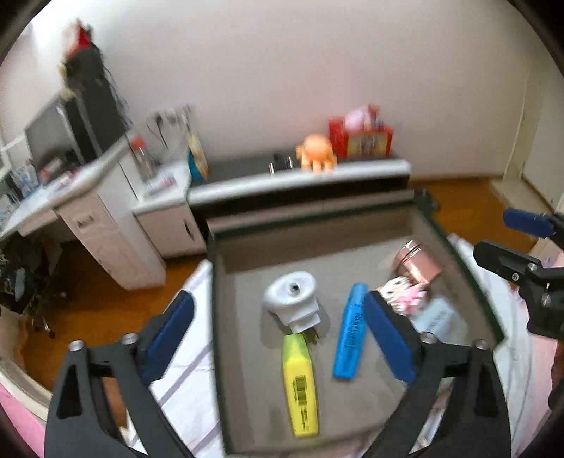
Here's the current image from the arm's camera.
Tell me the distance between the camera and the point at (225,289). Measure in meters. 0.237 meters.
I'm trying to figure out if the point at (398,220) or the point at (262,391) is closer to the camera. Which? The point at (262,391).
Is it the point at (128,260) or the point at (274,377) that's farther from the camera? The point at (128,260).
